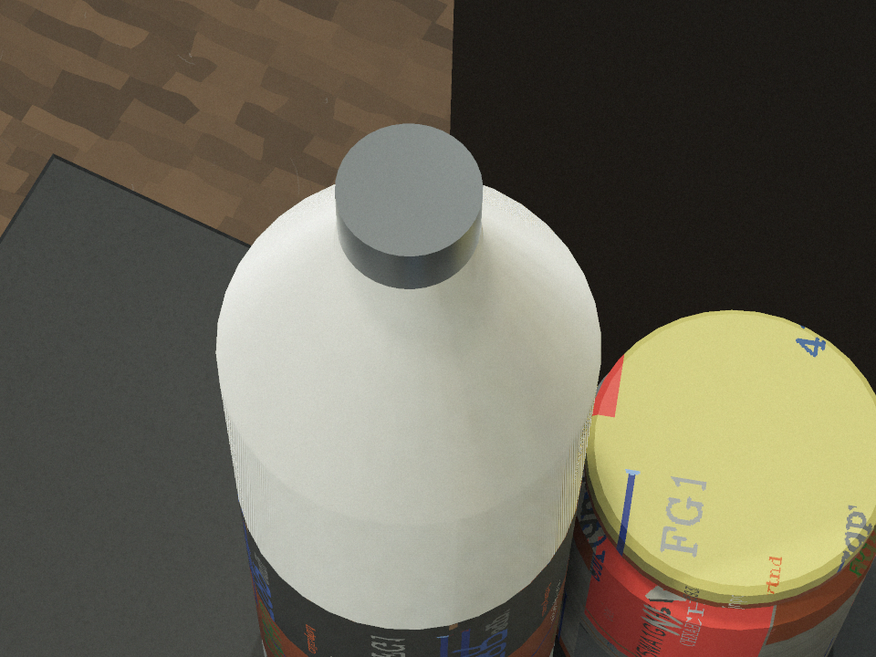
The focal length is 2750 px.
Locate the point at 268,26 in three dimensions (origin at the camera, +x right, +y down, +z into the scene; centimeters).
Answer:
(-12.0, -21.4, 194.6)

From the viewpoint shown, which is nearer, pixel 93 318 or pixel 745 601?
pixel 745 601

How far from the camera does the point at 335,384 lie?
59.0 cm

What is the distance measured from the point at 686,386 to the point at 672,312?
878 millimetres

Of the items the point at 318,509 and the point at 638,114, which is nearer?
the point at 318,509

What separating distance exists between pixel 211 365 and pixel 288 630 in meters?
0.17

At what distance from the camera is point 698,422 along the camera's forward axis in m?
0.73

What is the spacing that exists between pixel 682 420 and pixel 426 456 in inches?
5.76

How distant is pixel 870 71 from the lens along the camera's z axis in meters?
1.28

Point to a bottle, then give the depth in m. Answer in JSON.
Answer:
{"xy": [408, 411], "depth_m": 0.589}

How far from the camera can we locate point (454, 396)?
0.59m

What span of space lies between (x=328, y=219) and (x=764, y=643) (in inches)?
8.53

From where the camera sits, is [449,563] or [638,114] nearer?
[449,563]

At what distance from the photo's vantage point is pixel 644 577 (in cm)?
72.6

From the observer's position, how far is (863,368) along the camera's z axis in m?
1.55

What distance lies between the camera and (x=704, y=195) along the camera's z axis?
4.797 feet

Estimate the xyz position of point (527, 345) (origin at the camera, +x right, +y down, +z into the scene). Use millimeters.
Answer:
(20, 4, 596)

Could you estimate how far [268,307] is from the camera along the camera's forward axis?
603 mm
